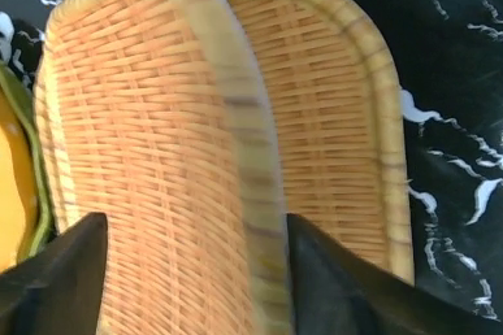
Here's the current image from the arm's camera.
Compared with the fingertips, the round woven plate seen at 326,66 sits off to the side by 5 centimetres right.
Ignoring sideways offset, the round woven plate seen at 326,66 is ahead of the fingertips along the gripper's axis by 8 centimetres.
